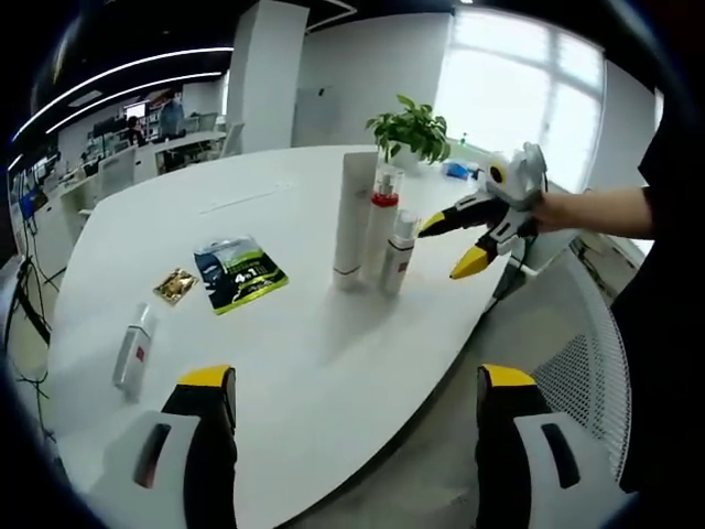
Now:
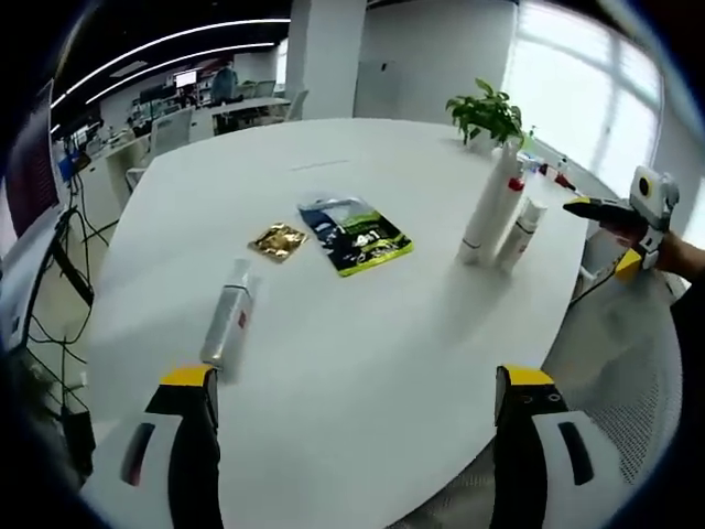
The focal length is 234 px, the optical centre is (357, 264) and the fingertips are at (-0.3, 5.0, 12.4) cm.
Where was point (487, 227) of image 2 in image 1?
[359, 251]
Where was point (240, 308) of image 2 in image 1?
[137, 344]
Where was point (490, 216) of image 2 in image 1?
[360, 239]
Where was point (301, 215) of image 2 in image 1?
[195, 259]
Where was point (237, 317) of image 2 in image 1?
[134, 352]
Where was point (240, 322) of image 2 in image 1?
[139, 356]
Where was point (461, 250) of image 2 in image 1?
[334, 278]
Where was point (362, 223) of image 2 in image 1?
[244, 261]
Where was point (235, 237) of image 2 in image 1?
[145, 283]
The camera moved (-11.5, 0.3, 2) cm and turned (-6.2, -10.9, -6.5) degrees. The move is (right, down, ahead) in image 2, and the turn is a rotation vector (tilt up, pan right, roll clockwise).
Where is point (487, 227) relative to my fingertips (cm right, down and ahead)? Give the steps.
Same point in image 1: (359, 251)
Lens distortion: too large to triangulate
Estimated depth ≈ 26.9 cm
Right of the camera ≈ 17.0 cm
Down from the camera ≈ -4.8 cm
From the fingertips = (right, down, depth) - fingertips = (17.0, -4.8, 26.9) - (-0.3, 5.0, 12.4) = (17.3, -9.8, 14.5) cm
Would the fingertips close on that exact spot? no
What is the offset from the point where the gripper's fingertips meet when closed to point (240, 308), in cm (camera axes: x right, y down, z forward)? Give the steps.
Same point in image 1: (137, 344)
Lens distortion: too large to triangulate
Estimated depth ≈ 20.4 cm
Right of the camera ≈ -11.3 cm
Down from the camera ≈ 4.2 cm
From the fingertips = (right, down, depth) - fingertips = (-11.3, 4.2, 20.4) - (-0.3, 5.0, 12.4) = (-11.0, -0.8, 8.0) cm
Would the fingertips close on that exact spot? no
